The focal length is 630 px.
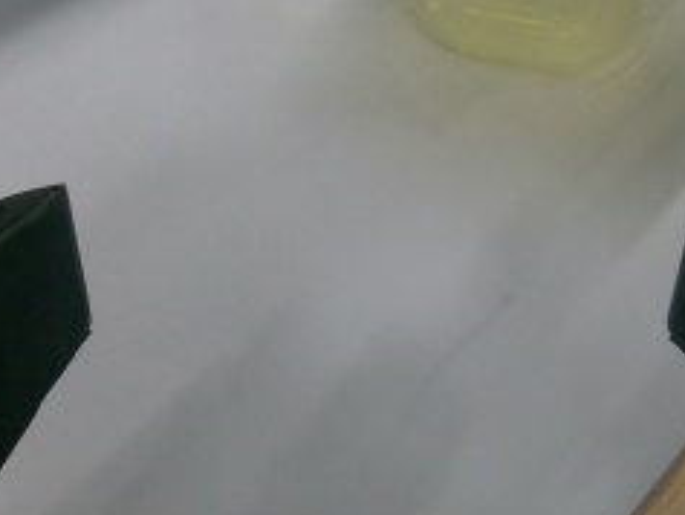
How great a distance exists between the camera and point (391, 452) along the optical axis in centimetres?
12.3

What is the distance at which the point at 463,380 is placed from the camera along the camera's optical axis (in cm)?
13.1

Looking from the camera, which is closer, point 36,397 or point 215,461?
point 36,397

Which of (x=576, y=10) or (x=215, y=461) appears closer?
(x=215, y=461)

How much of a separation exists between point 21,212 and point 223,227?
69mm

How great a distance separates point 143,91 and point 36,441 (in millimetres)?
91

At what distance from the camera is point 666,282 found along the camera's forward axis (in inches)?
5.64

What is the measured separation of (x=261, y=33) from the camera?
176 mm

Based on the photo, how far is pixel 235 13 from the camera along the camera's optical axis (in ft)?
0.592

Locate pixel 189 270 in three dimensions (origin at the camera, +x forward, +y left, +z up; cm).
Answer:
(14.1, 3.4, -0.3)

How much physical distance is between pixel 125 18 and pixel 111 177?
0.186 feet

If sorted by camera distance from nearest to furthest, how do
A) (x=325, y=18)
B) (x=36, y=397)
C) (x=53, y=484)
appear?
(x=36, y=397) → (x=53, y=484) → (x=325, y=18)

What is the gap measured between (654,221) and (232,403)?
0.107 metres

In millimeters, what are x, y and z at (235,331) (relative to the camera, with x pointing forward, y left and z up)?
(134, 23, -16)

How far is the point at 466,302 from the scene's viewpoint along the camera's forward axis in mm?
139

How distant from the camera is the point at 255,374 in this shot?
5.11 inches

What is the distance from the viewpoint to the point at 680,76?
17.4cm

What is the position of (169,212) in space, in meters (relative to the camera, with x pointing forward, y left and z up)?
(0.148, 0.041, 0.011)

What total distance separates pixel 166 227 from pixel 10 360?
75mm

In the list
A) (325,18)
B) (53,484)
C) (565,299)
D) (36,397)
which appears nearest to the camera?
(36,397)

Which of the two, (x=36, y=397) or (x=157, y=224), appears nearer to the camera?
(x=36, y=397)

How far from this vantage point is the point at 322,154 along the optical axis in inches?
6.18

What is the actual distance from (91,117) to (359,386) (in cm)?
9.8
